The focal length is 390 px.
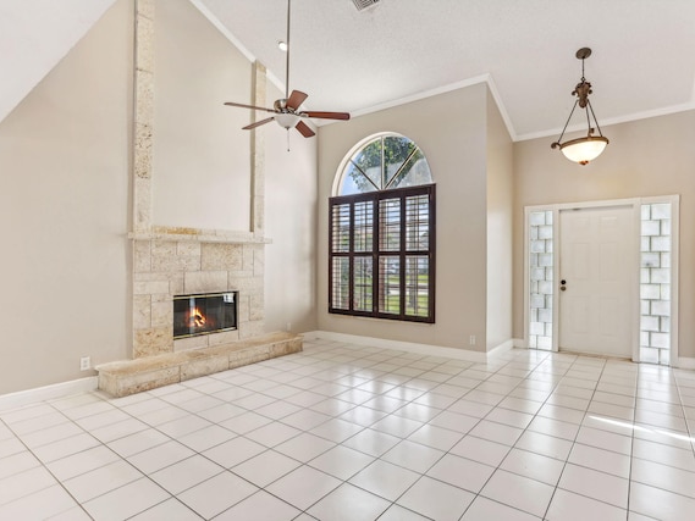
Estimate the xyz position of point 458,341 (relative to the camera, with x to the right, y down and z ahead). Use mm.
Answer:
(1530, 1106, 5223)

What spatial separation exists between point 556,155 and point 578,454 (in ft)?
14.6

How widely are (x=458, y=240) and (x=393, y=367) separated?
1908 mm

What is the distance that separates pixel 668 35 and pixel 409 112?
9.92 feet

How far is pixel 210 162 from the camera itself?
5148mm

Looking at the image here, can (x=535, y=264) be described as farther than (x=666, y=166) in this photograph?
Yes

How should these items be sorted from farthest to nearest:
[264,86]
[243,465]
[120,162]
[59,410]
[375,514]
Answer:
[264,86] → [120,162] → [59,410] → [243,465] → [375,514]

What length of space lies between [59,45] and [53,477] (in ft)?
8.63

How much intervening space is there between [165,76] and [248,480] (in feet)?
14.7

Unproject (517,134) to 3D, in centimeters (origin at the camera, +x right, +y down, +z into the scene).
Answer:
(266, -197, 593)

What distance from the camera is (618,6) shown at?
363 cm

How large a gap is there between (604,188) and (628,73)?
4.88ft

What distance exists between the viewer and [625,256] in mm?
5144

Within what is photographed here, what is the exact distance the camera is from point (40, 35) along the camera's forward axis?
7.43ft

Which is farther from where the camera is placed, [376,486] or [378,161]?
[378,161]

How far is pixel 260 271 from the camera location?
5.79 m

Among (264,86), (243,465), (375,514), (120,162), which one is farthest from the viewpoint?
(264,86)

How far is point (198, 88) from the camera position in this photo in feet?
16.4

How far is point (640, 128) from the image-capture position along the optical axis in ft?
16.4

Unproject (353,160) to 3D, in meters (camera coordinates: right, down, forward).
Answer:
(0.11, -1.69, 6.49)

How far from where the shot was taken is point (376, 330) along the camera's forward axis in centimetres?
604

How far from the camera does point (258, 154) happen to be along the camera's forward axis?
569 cm

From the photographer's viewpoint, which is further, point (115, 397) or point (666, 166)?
point (666, 166)
